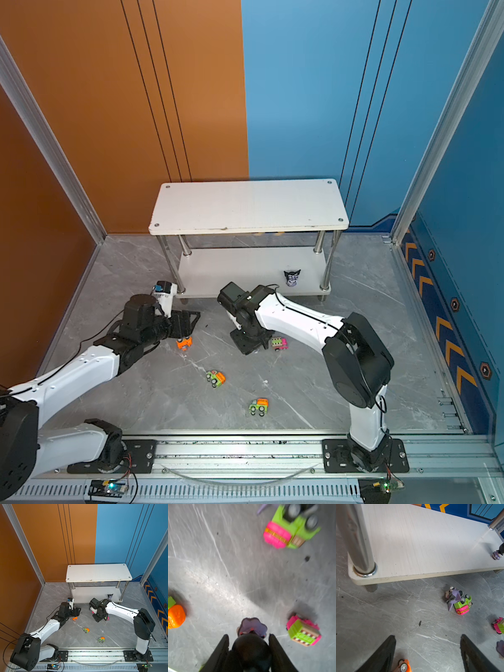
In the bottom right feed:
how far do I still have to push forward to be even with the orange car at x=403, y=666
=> roughly 0.015 m
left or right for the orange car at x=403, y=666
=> left
